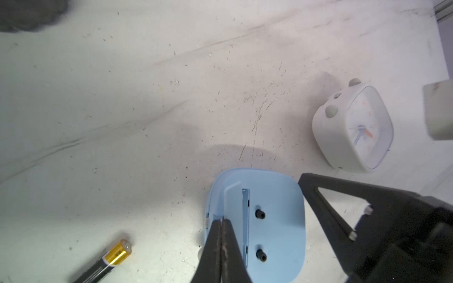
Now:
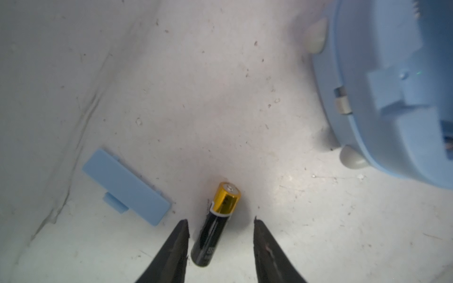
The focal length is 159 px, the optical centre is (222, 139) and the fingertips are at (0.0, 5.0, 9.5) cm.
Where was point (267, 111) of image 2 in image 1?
[176, 205]
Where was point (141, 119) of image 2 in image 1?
[97, 170]
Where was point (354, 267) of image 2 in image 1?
out of view
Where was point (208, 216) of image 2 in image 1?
[97, 262]
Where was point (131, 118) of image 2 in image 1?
[91, 165]
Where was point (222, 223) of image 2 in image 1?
[104, 271]
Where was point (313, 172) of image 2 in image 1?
[183, 257]
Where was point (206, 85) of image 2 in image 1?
[150, 173]
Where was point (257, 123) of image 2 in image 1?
[166, 209]
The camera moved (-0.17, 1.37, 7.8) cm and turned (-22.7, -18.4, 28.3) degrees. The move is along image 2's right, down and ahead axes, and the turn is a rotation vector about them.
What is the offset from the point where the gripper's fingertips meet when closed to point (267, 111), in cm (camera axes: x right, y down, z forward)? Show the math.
In image 1: (176, 205)
Lens distortion: small, but non-square pixels can throw off triangulation
Depth by eye ≈ 9.2 cm
Right of the camera = (x − centre x) × depth ÷ focal length = (267 − 222) × 9.2 ÷ 159 = 2.6 cm
Down from the camera = (y − centre y) × depth ÷ focal length = (111 − 139) × 9.2 ÷ 159 = -1.6 cm
From the fingertips = (right, down, depth) − fingertips = (2.6, -1.6, 9.2) − (0.0, 5.0, 9.5) = (2.6, -6.6, -0.3) cm
Is that point where the fingertips would close? no
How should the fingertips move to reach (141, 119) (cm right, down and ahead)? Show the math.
In image 1: (97, 170)
Lens distortion: small
With the camera's turn undone = (97, 170) rotated by (22.7, 18.4, -28.3) degrees = (176, 142)
Parallax in x = 176 − 141 = 35 px
Pixels from centre = 176 − 222 = -46 px
Depth = (focal length × move right − pixels from centre × move ahead) ÷ parallax = (159 × (-0.17) − (-46) × 7.8) ÷ 35 = (-27.03 − (-358.8)) ÷ 35 = 331.77 ÷ 35 = 9.5 cm
Right of the camera = (x − centre x) × depth ÷ focal length = (141 − 222) × 9.5 ÷ 159 = -4.8 cm
Down from the camera = (y − centre y) × depth ÷ focal length = (119 − 139) × 9.5 ÷ 159 = -1.2 cm
From the fingertips = (right, down, depth) − fingertips = (-4.8, -1.2, 9.5) − (0.0, 5.0, 9.5) = (-4.8, -6.2, 0.0) cm
Is that point where the fingertips would close? no
